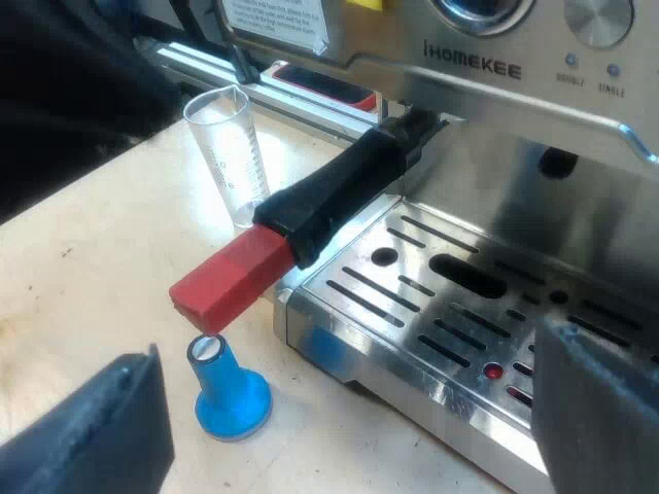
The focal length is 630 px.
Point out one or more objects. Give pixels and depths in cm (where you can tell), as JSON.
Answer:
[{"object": "drip tray", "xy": [432, 298], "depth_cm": 40.0}, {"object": "blue tamper", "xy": [229, 396], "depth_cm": 39.9}, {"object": "measuring glass", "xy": [227, 154]}, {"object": "espresso machine", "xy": [484, 62], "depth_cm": 21.2}, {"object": "table", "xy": [93, 257], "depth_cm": 58.4}]

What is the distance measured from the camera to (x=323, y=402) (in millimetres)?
425

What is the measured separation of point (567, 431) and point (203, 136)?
443 millimetres

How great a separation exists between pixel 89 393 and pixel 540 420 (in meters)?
0.071

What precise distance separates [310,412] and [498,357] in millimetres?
135

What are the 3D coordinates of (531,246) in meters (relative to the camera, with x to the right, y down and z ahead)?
(0.126, -0.008, 0.411)

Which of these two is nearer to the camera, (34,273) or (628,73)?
(628,73)

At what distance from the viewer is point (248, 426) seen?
407mm

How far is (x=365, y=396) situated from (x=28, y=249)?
38.2 centimetres

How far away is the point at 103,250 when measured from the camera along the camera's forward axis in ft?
1.935

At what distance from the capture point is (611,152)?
0.649 ft

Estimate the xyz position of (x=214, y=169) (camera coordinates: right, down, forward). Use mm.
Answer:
(-103, -74, 525)

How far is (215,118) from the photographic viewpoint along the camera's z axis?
53.3 cm

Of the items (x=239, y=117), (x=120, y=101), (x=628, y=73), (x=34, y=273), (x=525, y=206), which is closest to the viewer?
(x=628, y=73)

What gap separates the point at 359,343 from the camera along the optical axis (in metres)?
0.387

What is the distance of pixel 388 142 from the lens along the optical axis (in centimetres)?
33.1

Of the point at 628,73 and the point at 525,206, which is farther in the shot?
the point at 525,206

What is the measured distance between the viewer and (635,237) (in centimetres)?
35.0
